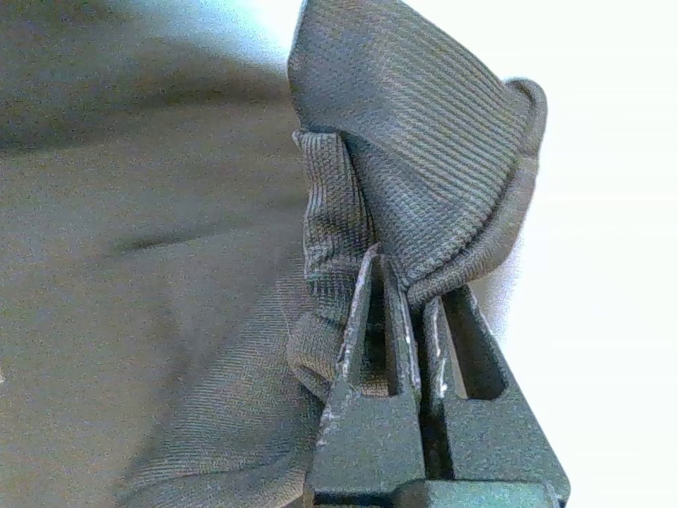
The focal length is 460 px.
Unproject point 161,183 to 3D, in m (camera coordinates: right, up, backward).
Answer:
(-0.096, 0.039, -0.252)

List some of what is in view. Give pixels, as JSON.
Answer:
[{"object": "ribbed cuff", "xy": [423, 162]}]

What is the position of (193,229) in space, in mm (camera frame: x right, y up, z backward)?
(-82, 14, -260)

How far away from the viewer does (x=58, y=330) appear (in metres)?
0.254

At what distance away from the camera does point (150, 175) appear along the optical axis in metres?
0.250

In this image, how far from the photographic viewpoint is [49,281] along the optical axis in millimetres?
254

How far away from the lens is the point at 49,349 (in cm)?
25.3

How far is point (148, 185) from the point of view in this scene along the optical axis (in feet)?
0.826

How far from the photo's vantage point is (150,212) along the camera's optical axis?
0.840 ft

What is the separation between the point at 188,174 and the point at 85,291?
0.281ft

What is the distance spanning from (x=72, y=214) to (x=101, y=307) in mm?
53

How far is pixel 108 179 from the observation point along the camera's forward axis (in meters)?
0.248

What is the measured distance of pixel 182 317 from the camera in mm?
253
